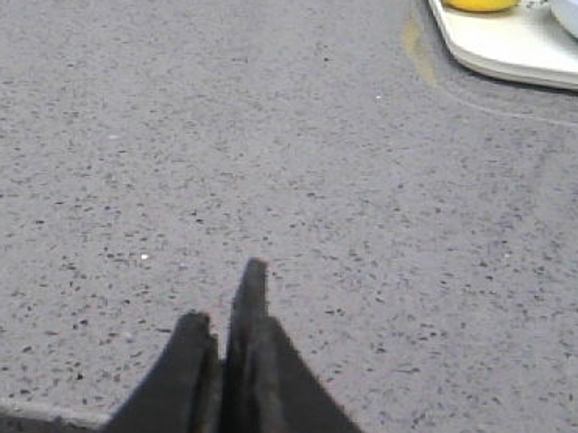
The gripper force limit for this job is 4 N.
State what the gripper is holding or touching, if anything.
The gripper does not appear to be holding anything.
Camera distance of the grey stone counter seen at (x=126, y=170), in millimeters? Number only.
289
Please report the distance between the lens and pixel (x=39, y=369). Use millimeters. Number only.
193
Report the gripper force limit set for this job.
The gripper force limit for this job is 4 N.
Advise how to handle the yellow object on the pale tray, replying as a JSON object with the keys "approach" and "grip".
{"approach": "move toward the top right until the whole object is in view, then come down from above without hitting the round pale item beside it", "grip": "close gently, since its firmness is not clear from the photo"}
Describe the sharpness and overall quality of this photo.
The photo is low in resolution and a little soft, with the dark shapes at the bottom edge looking blurry.
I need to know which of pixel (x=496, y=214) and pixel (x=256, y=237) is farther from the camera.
pixel (x=496, y=214)
